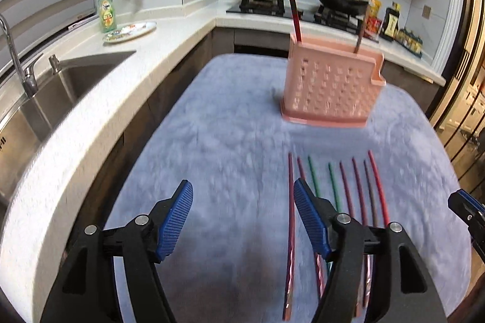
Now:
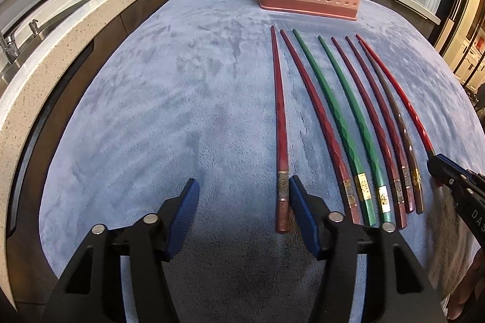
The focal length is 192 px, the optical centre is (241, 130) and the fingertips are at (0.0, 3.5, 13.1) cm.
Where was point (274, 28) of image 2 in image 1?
[291, 156]
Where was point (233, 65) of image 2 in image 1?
[257, 202]
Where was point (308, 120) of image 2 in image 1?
[306, 254]
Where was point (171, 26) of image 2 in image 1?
[199, 133]
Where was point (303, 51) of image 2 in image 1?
[313, 184]
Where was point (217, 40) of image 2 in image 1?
[243, 168]
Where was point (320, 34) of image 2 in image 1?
[331, 159]
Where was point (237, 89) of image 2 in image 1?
[259, 228]
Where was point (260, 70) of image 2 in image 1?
[278, 209]
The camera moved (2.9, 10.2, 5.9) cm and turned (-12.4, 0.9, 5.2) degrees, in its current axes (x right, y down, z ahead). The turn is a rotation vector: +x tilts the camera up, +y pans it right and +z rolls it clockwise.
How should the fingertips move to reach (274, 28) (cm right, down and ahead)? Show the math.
Same point in image 1: (291, 156)
Lens distortion: too large to triangulate
Estimated depth ≈ 22.4 cm
Right of the camera ≈ 4.2 cm
Down from the camera ≈ -13.4 cm
From the fingertips = (right, down, depth) - fingertips = (4.2, -13.4, 22.4) - (0.0, 3.5, 13.1) = (4.2, -16.9, 9.3) cm
Between the fingers? no
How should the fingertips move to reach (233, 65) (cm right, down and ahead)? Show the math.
Same point in image 1: (257, 202)
Lens distortion: too large to triangulate
Estimated depth ≈ 18.3 cm
Right of the camera ≈ -0.8 cm
Down from the camera ≈ -6.5 cm
From the fingertips = (right, down, depth) - fingertips = (-0.8, -6.5, 18.3) - (0.0, 3.5, 13.1) = (-0.8, -10.0, 5.2) cm
Between the fingers? no
